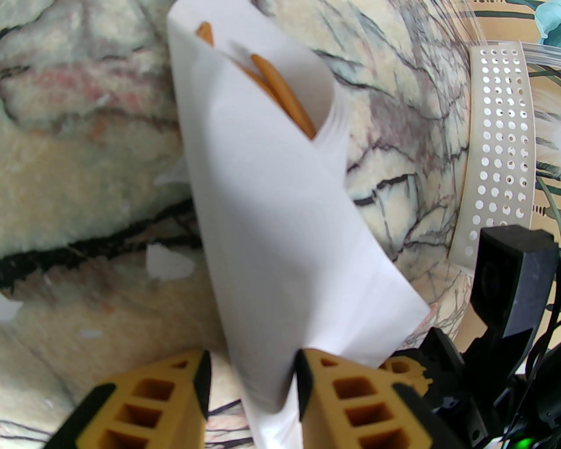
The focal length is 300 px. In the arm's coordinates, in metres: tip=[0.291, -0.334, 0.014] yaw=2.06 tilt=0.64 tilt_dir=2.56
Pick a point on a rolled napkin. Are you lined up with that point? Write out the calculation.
Rolled napkin: pixel (263, 197)
Spot straight below the gripper: (239, 350)
Gap right in the image ≈ 0.002 m
Gap up in the image ≈ 0.052 m
Image right, in the arm's axes = (cos(yaw), sin(yaw)) = (cos(2.06), sin(2.06)) = (-0.470, 0.883)
Image up, in the arm's axes = (-sin(yaw), cos(yaw)) = (-0.883, -0.470)
Move = gap right × image right + gap up × image up = 0.002 × (-0.470, 0.883) + 0.052 × (-0.883, -0.470) = (-0.047, -0.023) m
Target = tip + move = (0.291, -0.334) + (-0.047, -0.023) = (0.244, -0.357) m
Distance to move = √((-0.047)² + (-0.023)²) = 0.052 m
Lined up (within 0.02 m)? 0.052 ≥ 0.02, so no
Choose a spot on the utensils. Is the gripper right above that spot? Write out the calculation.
Utensils: pixel (281, 94)
Spot straight below the gripper: (239, 350)
Gap right in the image ≈ 0.012 m
Gap up in the image ≈ 0.083 m
Image right, in the arm's axes = (cos(yaw), sin(yaw)) = (cos(2.06), sin(2.06)) = (-0.470, 0.883)
Image up, in the arm's axes = (-sin(yaw), cos(yaw)) = (-0.883, -0.470)
Move = gap right × image right + gap up × image up = 0.012 × (-0.470, 0.883) + 0.083 × (-0.883, -0.470) = (-0.079, -0.028) m
Target = tip + move = (0.291, -0.334) + (-0.079, -0.028) = (0.212, -0.362) m
Distance to move = √((-0.079)² + (-0.028)²) = 0.084 m
Lined up (within 0.02 m)? 0.084 ≥ 0.02, so no
